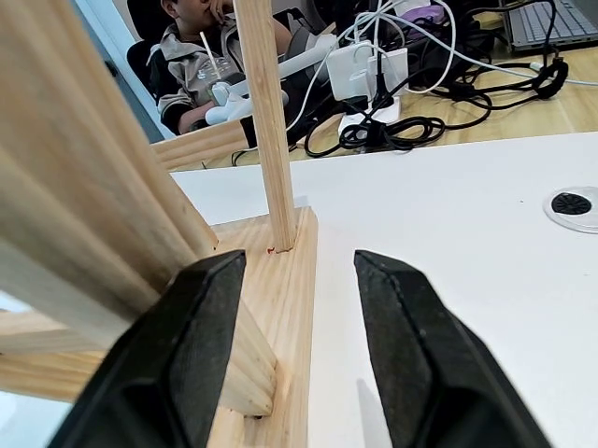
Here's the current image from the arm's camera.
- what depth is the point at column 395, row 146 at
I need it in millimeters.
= 378
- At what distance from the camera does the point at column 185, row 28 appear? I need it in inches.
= 39.3
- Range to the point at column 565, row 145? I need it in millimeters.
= 287
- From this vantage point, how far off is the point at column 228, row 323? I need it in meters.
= 0.083
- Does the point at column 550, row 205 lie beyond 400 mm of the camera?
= Nope.
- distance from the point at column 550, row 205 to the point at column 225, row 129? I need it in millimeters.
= 282
